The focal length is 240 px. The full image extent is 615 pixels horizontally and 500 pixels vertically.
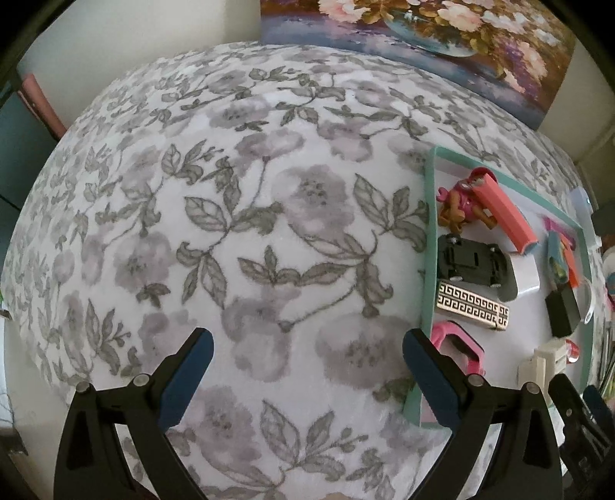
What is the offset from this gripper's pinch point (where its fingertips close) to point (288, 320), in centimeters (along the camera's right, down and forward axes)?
(-1.3, 0.5, 3.2)

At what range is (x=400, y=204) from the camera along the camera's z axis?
0.619 feet

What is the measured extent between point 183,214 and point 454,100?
40.5 cm

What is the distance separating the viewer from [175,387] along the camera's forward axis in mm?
67

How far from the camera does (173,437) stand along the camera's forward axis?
13.1 cm

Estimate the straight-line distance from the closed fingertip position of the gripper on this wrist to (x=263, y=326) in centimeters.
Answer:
4.4

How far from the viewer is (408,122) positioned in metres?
0.221

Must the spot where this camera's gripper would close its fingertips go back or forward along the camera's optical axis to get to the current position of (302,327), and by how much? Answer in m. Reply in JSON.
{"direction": "forward", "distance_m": 0.030}

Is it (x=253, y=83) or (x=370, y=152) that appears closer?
(x=370, y=152)

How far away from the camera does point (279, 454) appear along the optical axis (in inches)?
5.14

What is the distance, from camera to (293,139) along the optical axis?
212 millimetres

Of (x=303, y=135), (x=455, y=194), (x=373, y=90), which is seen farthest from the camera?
(x=373, y=90)

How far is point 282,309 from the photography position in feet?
0.541

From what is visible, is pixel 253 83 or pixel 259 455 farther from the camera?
pixel 253 83

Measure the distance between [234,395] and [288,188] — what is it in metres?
0.170

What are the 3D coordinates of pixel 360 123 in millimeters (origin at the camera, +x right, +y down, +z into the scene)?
(59, -153, 219)

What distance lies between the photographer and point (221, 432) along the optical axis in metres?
0.135

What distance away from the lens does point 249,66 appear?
10.72 inches

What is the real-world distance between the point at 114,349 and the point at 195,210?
15.1 cm

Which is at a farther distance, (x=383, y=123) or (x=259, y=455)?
(x=383, y=123)

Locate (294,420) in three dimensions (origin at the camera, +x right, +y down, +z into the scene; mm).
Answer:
(-8, 110, 140)

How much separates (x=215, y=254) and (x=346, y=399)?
0.147 meters

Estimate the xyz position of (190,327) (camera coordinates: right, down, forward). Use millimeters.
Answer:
(-88, 48, 160)

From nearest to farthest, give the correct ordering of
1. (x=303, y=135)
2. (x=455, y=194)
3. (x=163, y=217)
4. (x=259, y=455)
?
(x=259, y=455) → (x=455, y=194) → (x=163, y=217) → (x=303, y=135)

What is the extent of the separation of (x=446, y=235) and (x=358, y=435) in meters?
0.160

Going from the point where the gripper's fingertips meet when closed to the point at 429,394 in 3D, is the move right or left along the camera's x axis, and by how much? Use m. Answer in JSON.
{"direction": "right", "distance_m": 0.049}

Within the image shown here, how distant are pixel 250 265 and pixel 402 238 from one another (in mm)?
122
